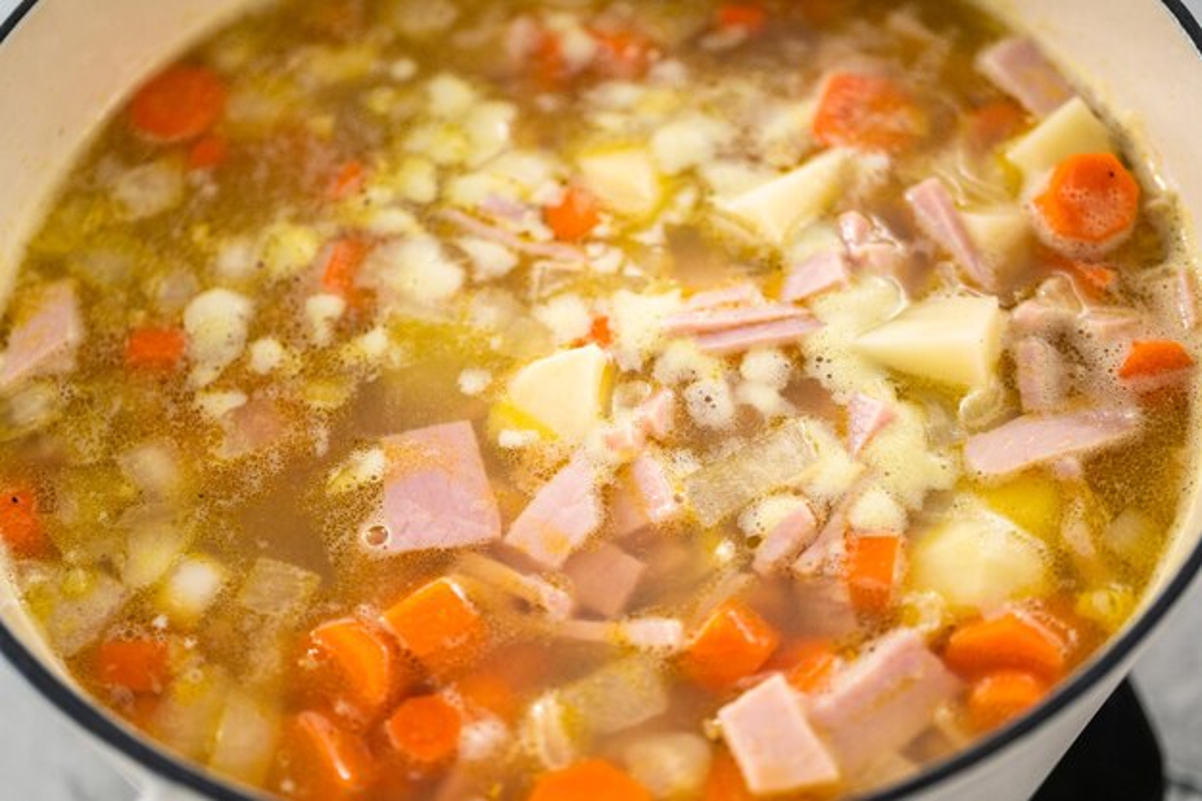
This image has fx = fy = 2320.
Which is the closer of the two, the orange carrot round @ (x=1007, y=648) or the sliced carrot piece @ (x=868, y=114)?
orange carrot round
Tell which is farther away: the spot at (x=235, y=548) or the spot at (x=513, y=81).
spot at (x=513, y=81)
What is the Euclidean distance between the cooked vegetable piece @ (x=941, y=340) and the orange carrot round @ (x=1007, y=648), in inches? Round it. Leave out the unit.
3
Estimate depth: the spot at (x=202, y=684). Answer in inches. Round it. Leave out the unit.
18
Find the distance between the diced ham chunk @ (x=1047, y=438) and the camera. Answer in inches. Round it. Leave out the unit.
18
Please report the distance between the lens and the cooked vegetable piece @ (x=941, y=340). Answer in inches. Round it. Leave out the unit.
19
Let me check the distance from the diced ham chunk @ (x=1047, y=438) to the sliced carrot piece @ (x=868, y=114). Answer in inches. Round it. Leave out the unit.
4
